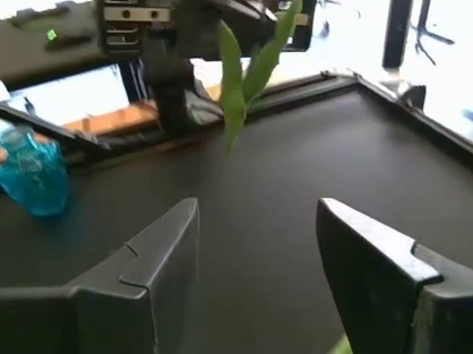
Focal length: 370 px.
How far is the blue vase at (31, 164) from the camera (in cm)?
53.5
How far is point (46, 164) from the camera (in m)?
0.501
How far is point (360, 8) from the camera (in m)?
3.415
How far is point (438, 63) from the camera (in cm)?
262.9
